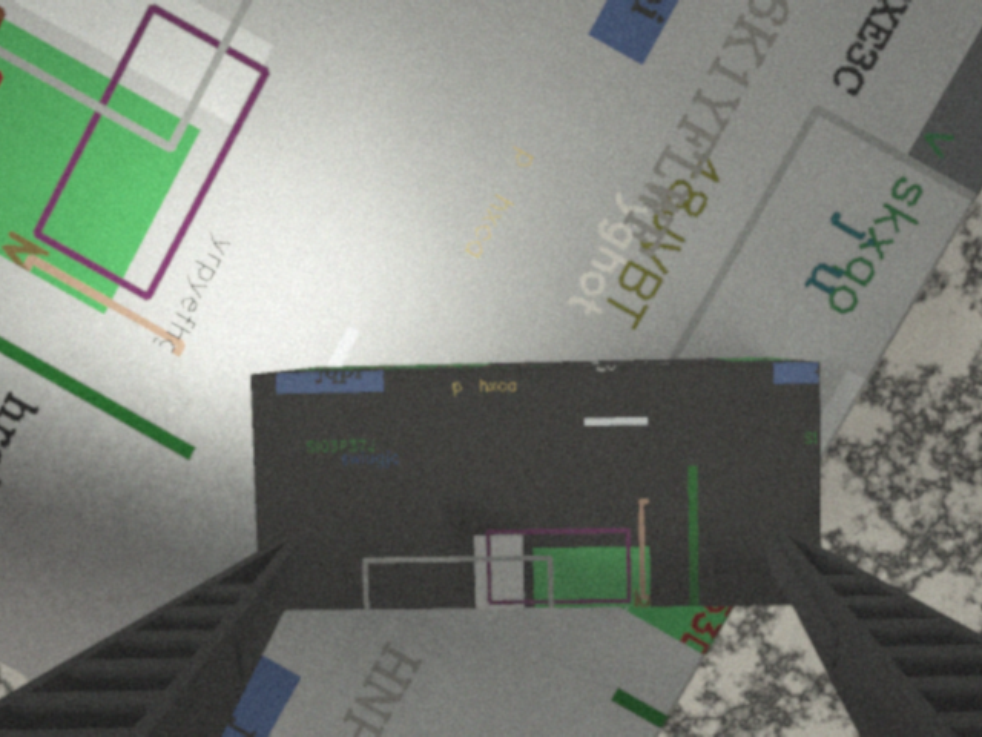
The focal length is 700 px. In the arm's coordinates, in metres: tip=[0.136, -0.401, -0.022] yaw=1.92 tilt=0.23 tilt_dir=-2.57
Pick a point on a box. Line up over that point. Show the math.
Box: pixel (537, 481)
Spot straight below the gripper: (547, 496)
Offset right in the image ≈ -0.003 m
Offset up in the image ≈ 0.004 m
Image right, in the arm's axes = (cos(yaw), sin(yaw)) = (cos(1.92), sin(1.92)) = (-0.342, 0.940)
Image up, in the arm's axes = (-sin(yaw), cos(yaw)) = (-0.940, -0.342)
Move = offset right × image right + offset up × image up = -0.003 × (-0.342, 0.940) + 0.004 × (-0.940, -0.342) = (-0.003, -0.004) m
New position = tip + move = (0.136, -0.401) + (-0.003, -0.004) = (0.133, -0.405) m
Length of the move = √((-0.003)² + (-0.004)²) = 0.005 m
Lined up before the move (within 0.02 m)? 0.005 < 0.02, so yes
